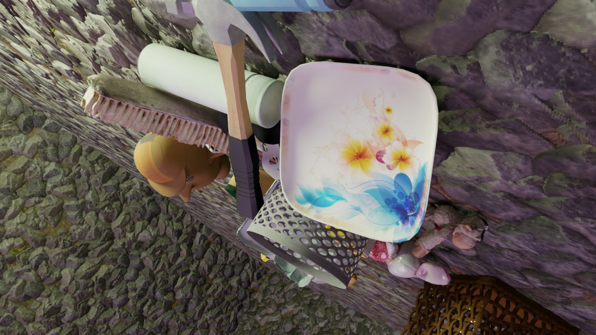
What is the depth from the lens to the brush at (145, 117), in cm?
67.8
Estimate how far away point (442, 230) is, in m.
0.597
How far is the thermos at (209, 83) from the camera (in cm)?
60.5
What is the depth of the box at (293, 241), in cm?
84.0
